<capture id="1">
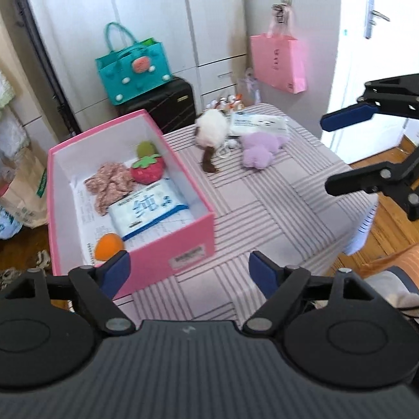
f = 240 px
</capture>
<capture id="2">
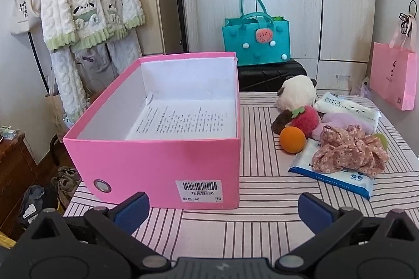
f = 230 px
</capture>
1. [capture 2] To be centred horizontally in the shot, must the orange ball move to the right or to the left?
Left
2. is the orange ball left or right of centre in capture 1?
Left
